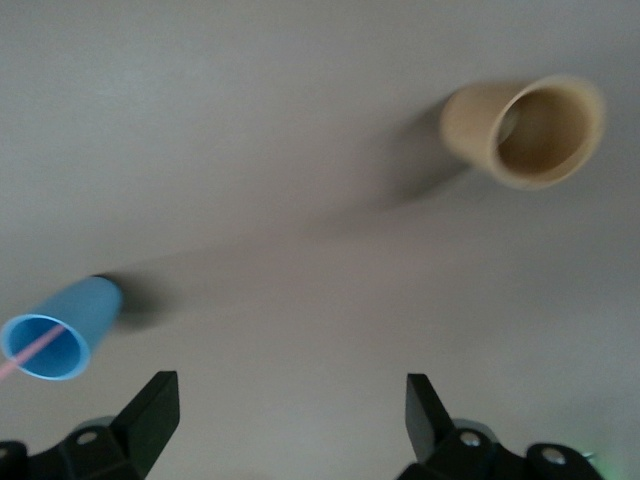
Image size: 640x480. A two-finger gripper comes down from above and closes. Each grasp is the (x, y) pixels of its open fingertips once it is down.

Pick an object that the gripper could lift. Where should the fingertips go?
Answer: [[509, 184], [554, 70]]

